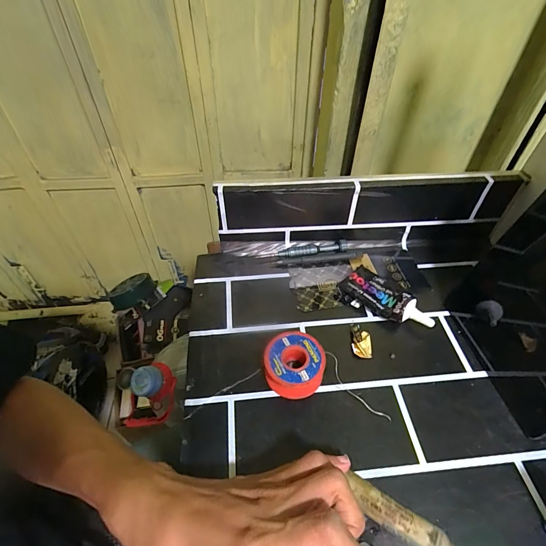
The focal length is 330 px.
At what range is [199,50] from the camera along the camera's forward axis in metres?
0.85

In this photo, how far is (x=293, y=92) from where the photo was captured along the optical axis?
0.88 m

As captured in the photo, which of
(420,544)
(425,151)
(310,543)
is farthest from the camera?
(425,151)

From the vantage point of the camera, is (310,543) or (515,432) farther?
(515,432)

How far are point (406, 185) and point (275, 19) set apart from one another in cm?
67.3

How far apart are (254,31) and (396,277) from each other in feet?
2.50

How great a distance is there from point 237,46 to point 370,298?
29.92 inches

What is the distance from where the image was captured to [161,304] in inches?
43.86

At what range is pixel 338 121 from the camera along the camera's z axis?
0.75m

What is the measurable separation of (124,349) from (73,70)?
819 mm

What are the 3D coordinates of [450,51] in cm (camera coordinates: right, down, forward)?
(34.5, -43.1, 65.1)

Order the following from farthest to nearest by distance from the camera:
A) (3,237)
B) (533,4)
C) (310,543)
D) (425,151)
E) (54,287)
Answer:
(54,287) → (3,237) → (425,151) → (533,4) → (310,543)

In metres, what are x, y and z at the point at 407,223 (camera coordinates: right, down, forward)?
(0.166, -0.061, 0.412)

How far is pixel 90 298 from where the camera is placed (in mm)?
1262

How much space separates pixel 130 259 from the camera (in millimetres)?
1158

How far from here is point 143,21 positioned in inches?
26.82

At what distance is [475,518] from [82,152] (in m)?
1.02

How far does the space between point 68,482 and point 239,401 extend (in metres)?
0.14

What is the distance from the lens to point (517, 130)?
25.72 inches

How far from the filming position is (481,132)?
783 millimetres

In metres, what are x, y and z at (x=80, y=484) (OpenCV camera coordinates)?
(-0.134, 0.148, 0.233)

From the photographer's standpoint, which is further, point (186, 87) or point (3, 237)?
point (3, 237)

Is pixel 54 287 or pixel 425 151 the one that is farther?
pixel 54 287
